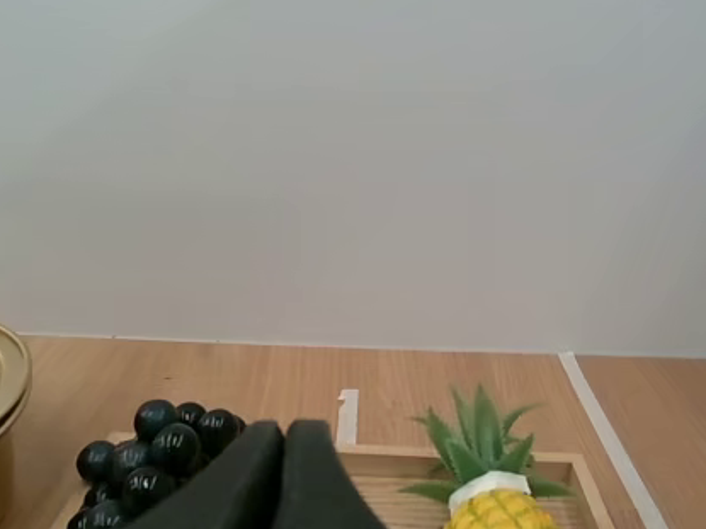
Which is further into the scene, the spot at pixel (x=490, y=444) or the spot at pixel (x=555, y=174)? the spot at pixel (x=555, y=174)
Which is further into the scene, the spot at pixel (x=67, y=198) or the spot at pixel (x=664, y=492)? the spot at pixel (x=67, y=198)
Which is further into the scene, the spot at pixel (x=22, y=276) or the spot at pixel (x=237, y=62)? the spot at pixel (x=22, y=276)
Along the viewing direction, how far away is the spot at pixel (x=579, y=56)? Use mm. 424 millimeters
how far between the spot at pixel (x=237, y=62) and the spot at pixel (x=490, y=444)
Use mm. 289 millimeters
